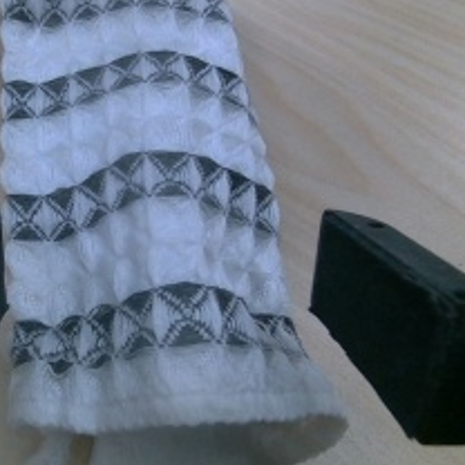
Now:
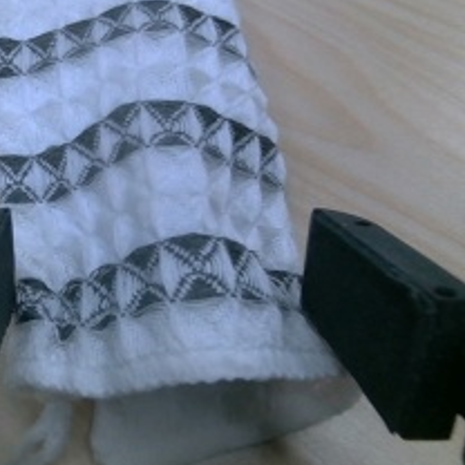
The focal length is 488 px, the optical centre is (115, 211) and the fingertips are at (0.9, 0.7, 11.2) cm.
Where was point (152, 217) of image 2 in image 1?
[149, 265]
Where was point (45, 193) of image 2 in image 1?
[53, 232]
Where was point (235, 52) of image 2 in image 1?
[237, 102]
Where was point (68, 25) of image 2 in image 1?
[80, 71]
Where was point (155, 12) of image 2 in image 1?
[162, 63]
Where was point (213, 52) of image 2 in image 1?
[215, 102]
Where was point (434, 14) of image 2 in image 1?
[431, 62]
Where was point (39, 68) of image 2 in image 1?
[51, 111]
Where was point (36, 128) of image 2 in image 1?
[47, 169]
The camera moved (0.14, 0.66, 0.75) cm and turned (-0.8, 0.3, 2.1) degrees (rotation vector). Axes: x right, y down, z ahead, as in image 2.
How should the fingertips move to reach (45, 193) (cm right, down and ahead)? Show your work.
Match in image 1: (53, 232)
Lens distortion: small
Without the rotation = (53, 232) rotated by (0.8, -0.3, -2.1) degrees = (51, 227)
Shift in y = 227 - 193 = 34 px
Pixels from centre = 227 - 211 = 16 px
Depth = (focal length · move down - pixels from centre · move ahead) / shift = (488 · 0.66 - 16 · 0.75) / 34 = (322.08 - 12) / 34 = 310.08 / 34 = 9.1 cm
Right of the camera = (x - centre x) · depth / focal length = (45 - 115) · 9.1 / 488 = -1.3 cm
Down from the camera = (y - centre y) · depth / focal length = (193 - 211) · 9.1 / 488 = -0.3 cm
Offset = (right, down, depth) - fingertips = (-1.3, -0.3, 9.1) - (0.9, 0.7, 11.2) = (-2.2, -1.0, -2.1) cm
Is that point where the fingertips would close? maybe
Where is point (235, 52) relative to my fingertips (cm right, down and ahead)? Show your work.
Match in image 1: (237, 102)
Lens distortion: small
Without the rotation = (237, 102) rotated by (0.8, -0.3, -2.1) degrees = (230, 91)
Shift in y = 91 - 52 = 39 px
Pixels from centre = 91 - 211 = -120 px
Depth = (focal length · move down - pixels from centre · move ahead) / shift = (488 · 0.66 - (-120) · 0.75) / 39 = (322.08 - (-90)) / 39 = 412.08 / 39 = 10.6 cm
Right of the camera = (x - centre x) · depth / focal length = (235 - 115) · 10.6 / 488 = 2.6 cm
Down from the camera = (y - centre y) · depth / focal length = (52 - 211) · 10.6 / 488 = -3.5 cm
Offset = (right, down, depth) - fingertips = (2.6, -3.5, 10.6) - (0.9, 0.7, 11.2) = (1.7, -4.2, -0.6) cm
Is that point where the fingertips would close? no
